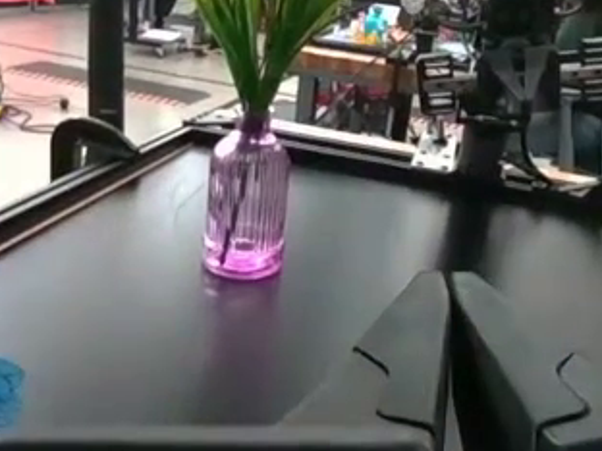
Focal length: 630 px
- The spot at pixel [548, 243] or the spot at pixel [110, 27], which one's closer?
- The spot at pixel [548, 243]
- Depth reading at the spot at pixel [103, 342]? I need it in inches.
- About 15.9 inches
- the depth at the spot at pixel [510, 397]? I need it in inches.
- About 2.6 inches
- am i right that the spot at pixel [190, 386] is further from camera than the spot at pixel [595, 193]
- Nope
